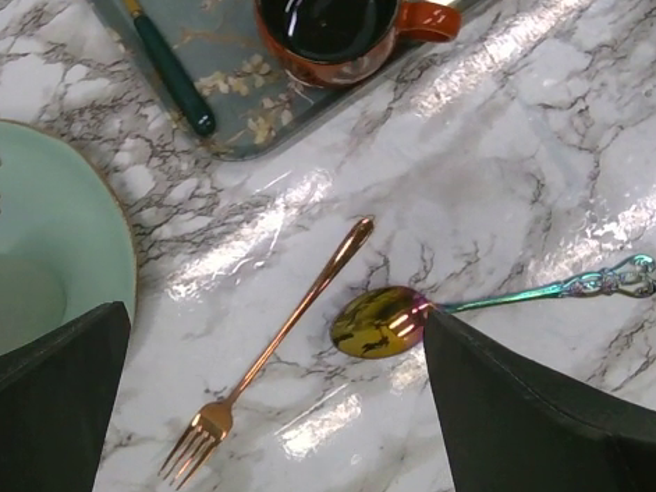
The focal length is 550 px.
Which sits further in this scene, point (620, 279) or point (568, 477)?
point (620, 279)

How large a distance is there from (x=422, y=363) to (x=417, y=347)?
1.1cm

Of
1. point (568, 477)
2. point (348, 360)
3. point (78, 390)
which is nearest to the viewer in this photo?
point (568, 477)

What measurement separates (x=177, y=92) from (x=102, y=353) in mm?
240

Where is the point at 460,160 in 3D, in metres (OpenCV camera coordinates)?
(0.080, -0.052, 0.339)

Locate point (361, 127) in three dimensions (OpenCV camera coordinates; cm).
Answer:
(2.0, -7.3, 34.1)

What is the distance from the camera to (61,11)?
34.6 centimetres

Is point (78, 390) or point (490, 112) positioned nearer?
point (78, 390)

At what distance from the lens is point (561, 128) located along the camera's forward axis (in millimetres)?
335

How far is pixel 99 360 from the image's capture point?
0.415 ft

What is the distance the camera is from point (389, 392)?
0.351 m

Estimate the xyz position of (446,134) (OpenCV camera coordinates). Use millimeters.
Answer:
(72, -68, 339)

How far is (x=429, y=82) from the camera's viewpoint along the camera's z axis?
33.7 centimetres

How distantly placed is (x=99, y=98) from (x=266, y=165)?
11.9 cm

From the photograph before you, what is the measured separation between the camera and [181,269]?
1.159 ft

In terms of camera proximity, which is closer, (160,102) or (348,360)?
(160,102)

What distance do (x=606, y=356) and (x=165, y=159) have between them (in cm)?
30.3

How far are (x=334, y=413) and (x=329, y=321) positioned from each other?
2.40 inches

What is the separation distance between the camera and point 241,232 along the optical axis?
13.75 inches

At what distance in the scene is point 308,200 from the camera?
1.134ft

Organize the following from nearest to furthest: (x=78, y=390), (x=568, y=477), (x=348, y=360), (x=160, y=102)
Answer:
(x=568, y=477)
(x=78, y=390)
(x=160, y=102)
(x=348, y=360)

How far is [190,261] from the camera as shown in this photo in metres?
0.353

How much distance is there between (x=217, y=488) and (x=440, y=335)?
0.288m
